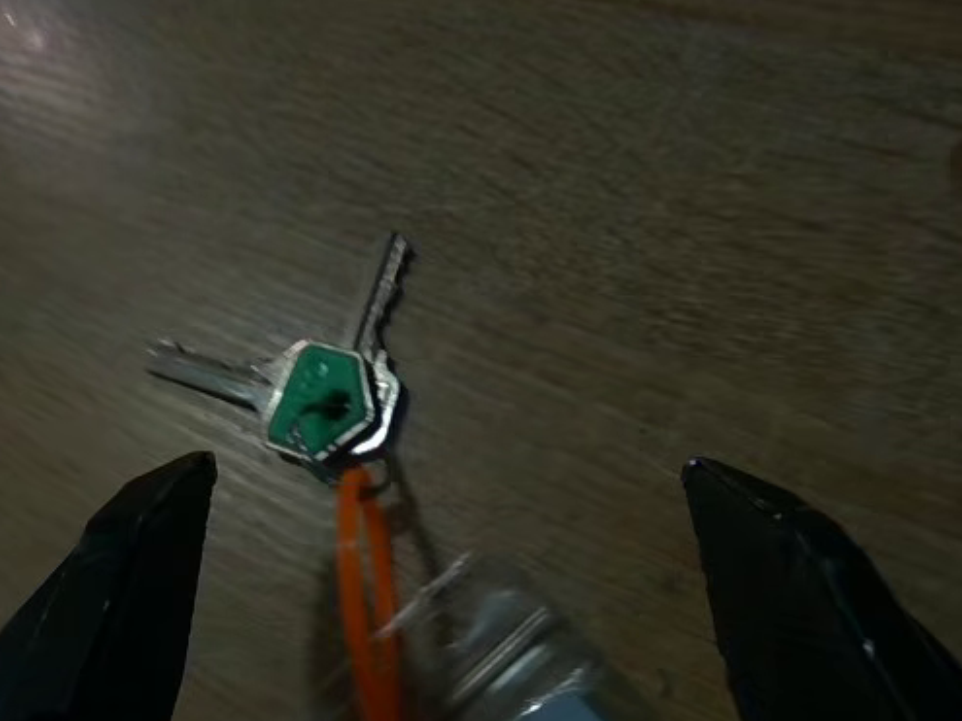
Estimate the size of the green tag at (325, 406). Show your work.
Real size ~ 2.1 cm
Edges: (309, 457), (345, 350)
Apparent size = sqrt((345 - 309)**2 + (457 - 350)**2) = 113 px
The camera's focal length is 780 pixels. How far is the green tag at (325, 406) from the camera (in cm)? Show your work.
Distance = focal length * real size / apparent size = 780 * 2.1 / 113 = 14.5 cm
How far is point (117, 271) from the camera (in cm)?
18.0
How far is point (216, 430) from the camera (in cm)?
15.6
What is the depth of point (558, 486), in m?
0.13
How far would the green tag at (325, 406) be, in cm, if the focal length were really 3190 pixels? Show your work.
Distance = focal length * real size / apparent size = 3190 * 2.1 / 113 = 59.3 cm
